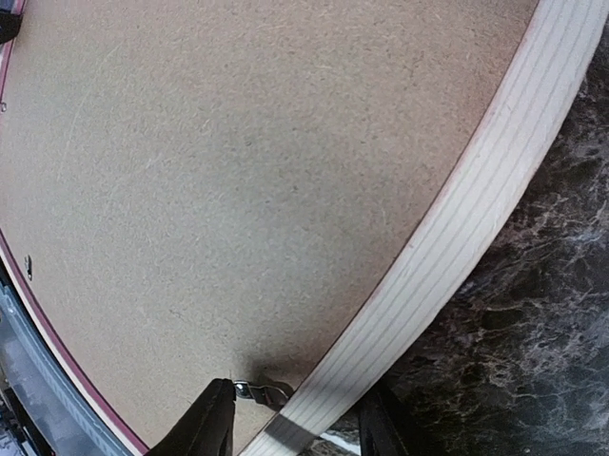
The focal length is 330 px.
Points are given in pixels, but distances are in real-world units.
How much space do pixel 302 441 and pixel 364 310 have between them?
0.166 ft

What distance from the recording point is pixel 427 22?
0.067m

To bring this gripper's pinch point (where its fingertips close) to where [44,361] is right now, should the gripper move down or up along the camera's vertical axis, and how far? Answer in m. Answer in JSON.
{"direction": "down", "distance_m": 0.083}

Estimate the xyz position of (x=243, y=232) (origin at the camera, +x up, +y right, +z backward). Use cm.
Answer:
(-0.1, -1.6, -9.7)

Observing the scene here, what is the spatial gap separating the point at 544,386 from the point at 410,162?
0.078 m

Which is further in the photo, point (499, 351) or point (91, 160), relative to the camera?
point (91, 160)

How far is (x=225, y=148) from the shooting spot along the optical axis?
3.77 inches

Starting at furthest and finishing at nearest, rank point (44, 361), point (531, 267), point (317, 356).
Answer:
1. point (44, 361)
2. point (317, 356)
3. point (531, 267)

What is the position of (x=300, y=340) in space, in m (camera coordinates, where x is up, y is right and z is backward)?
(-0.034, 0.001, -0.094)

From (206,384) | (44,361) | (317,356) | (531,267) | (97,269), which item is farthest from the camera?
(44,361)

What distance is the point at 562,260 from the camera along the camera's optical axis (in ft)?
0.209

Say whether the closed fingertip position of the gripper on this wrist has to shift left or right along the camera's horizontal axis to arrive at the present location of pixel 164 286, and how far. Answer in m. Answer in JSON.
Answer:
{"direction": "left", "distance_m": 0.050}

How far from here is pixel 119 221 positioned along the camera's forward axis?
4.83 inches

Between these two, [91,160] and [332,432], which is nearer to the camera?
[332,432]

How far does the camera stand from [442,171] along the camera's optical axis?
0.072 m

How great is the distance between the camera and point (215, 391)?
0.266ft

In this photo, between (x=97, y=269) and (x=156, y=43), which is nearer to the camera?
(x=156, y=43)

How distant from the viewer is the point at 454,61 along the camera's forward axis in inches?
2.60

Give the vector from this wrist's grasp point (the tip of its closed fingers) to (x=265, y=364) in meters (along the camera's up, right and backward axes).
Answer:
(0.007, -0.010, -0.007)

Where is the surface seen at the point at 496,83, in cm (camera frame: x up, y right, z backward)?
(3.5, 4.8, -6.2)

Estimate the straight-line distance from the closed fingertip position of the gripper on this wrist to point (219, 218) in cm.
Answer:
6.1

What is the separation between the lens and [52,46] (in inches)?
5.47

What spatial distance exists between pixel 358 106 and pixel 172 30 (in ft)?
0.251

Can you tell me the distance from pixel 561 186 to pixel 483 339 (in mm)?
46

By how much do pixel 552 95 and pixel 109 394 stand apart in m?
0.235

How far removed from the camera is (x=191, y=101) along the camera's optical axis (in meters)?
0.099

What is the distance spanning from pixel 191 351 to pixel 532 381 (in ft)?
0.386
